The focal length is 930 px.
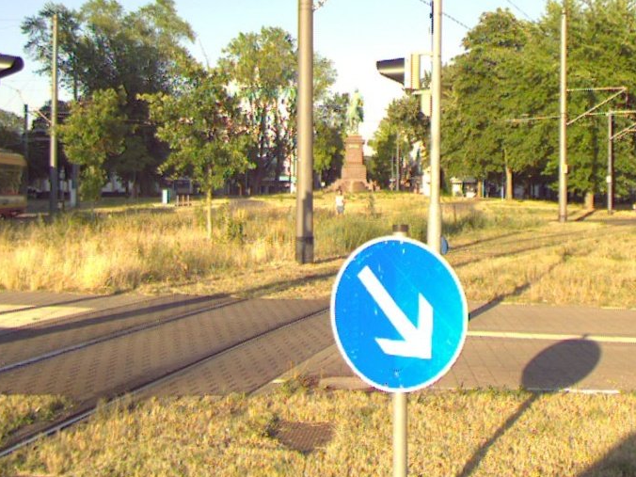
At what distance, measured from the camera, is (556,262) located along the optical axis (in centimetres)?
1781

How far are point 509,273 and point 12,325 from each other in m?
8.86

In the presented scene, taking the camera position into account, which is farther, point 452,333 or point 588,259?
point 588,259

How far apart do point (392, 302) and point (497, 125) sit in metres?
75.6

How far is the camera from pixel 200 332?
9555 mm

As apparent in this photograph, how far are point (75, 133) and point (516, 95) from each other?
45989mm

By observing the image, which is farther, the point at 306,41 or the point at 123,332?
the point at 306,41

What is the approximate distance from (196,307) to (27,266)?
3.54 m

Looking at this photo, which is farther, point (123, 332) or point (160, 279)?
point (160, 279)

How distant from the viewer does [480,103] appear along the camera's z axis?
77743mm

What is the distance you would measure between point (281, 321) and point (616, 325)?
12.3 feet

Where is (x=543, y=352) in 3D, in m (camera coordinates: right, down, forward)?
(2.08, 1.00, 8.68)

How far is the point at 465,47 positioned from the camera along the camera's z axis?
253ft

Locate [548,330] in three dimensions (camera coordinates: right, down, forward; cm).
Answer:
(242, 92, 982)

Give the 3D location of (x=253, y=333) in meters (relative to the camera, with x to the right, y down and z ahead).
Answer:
(-0.66, 0.93, 9.59)

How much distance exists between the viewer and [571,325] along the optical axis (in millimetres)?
10361

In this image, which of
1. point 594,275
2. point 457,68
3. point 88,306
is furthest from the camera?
point 457,68

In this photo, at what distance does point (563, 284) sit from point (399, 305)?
37.8ft

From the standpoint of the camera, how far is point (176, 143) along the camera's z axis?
77.2 ft

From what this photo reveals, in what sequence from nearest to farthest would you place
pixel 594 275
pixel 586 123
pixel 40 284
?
pixel 40 284 < pixel 594 275 < pixel 586 123

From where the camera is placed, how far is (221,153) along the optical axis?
23.3m

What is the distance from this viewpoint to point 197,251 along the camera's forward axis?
1805 cm

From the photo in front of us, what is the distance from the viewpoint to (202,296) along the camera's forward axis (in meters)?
12.6
